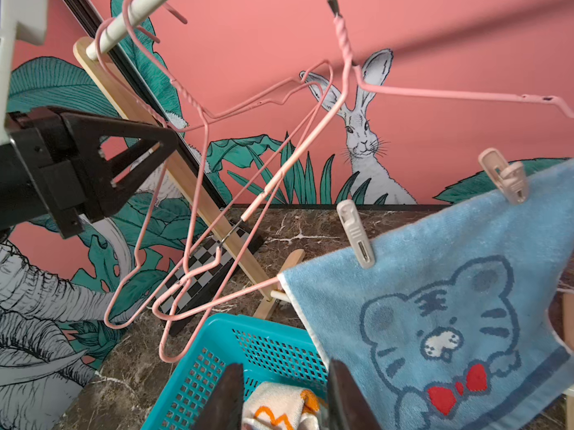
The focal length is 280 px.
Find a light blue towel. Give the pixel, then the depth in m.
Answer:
(446,302), 0.275 m

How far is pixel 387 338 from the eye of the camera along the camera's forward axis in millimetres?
258

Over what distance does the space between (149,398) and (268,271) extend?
310 millimetres

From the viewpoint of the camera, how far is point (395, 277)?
0.242 metres

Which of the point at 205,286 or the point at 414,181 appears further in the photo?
the point at 205,286

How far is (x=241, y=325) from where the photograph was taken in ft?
1.322

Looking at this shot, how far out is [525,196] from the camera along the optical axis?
0.221m

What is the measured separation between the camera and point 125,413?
1.665 feet

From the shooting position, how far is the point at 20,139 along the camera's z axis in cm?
14.8

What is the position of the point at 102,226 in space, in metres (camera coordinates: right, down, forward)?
(-0.449, 0.027, 0.664)

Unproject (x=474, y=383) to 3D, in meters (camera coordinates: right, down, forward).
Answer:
(0.200, 0.168, 0.301)

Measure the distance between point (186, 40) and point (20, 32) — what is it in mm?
502

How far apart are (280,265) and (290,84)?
13.56 inches

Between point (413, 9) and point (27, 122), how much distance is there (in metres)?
0.447

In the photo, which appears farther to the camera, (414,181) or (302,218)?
(302,218)

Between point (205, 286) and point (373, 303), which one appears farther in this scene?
point (205, 286)

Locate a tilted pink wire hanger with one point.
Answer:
(447, 93)

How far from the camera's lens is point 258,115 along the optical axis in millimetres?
628

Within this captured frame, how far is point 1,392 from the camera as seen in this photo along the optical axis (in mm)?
534
